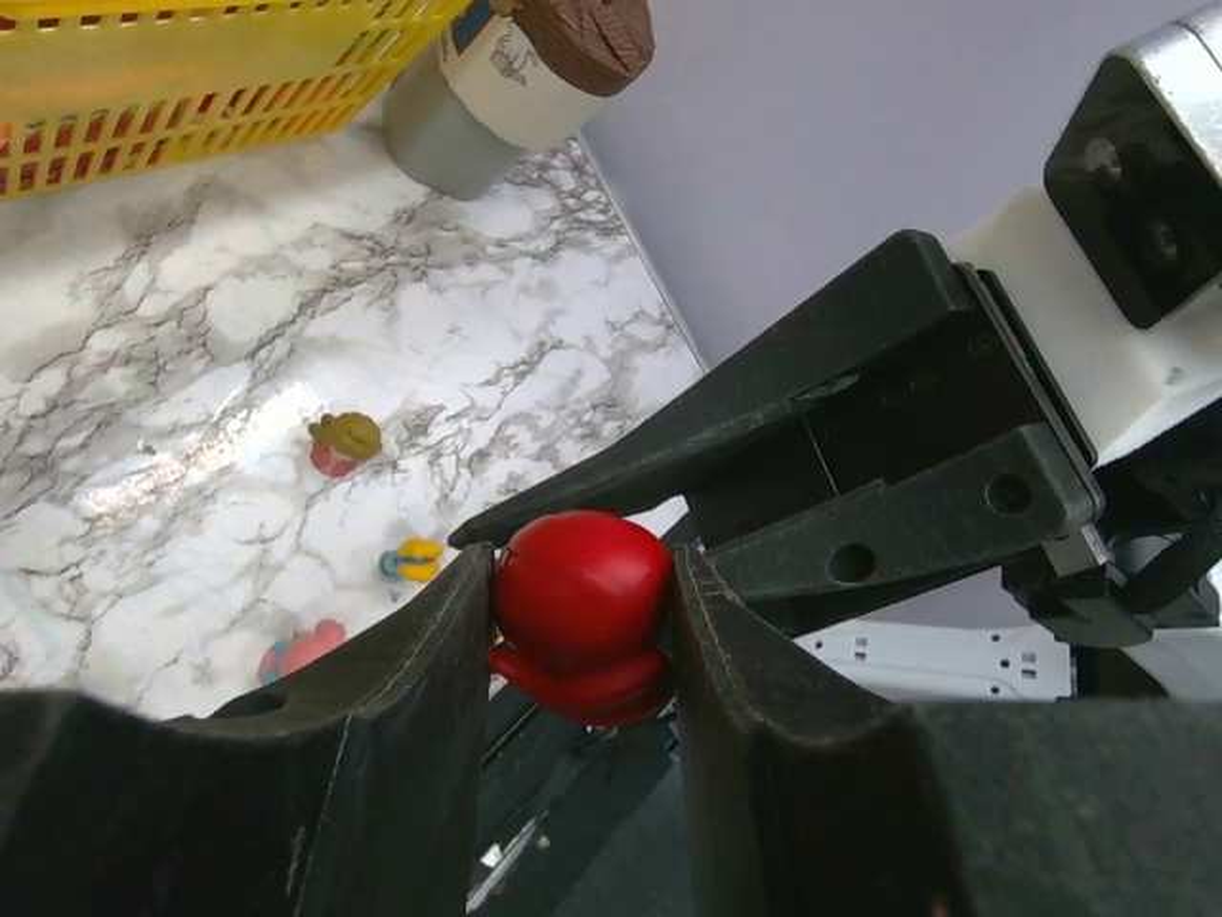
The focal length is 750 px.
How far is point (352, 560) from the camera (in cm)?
52.7
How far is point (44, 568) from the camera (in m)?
0.416
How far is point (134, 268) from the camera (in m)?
0.476
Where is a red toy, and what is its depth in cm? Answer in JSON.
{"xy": [583, 577], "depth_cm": 12.8}
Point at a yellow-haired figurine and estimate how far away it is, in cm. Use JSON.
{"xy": [413, 562], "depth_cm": 50.7}
